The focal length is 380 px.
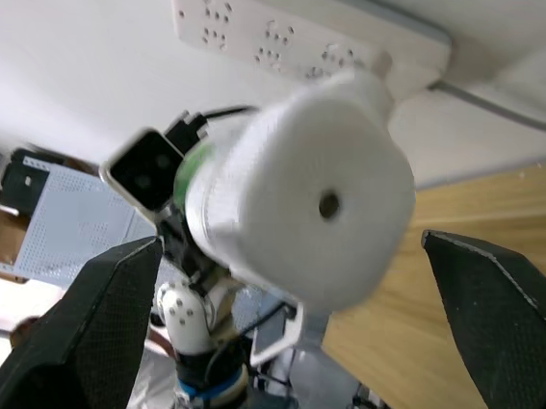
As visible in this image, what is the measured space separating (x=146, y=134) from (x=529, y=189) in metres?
0.360

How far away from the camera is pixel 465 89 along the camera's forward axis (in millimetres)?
287

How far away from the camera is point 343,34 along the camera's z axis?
0.746 ft

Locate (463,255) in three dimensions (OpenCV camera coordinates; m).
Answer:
(0.043, 0.012, 0.086)

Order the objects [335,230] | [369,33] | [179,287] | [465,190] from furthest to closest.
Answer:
[465,190]
[179,287]
[369,33]
[335,230]

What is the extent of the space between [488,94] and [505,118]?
3.9 cm

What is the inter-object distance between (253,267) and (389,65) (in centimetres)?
20.3

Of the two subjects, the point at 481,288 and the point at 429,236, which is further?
the point at 429,236

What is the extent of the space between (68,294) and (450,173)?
0.485 m

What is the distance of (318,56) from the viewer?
25.7 cm

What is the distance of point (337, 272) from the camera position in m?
0.096

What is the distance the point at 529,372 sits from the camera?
64 millimetres

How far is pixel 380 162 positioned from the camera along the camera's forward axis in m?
0.096

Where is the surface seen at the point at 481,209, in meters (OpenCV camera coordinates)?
(0.234, 0.006, 0.424)

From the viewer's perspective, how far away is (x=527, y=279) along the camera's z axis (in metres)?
0.069

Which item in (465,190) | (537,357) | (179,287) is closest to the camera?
(537,357)

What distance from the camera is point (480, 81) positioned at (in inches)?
10.83

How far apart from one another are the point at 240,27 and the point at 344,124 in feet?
0.636

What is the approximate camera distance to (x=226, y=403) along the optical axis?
0.338 meters

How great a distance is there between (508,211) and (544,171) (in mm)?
50

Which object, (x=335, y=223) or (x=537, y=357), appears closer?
(x=537, y=357)

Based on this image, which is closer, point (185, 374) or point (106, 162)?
point (106, 162)

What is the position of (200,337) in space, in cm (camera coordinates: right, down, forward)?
(-6.1, 11.3, 31.6)
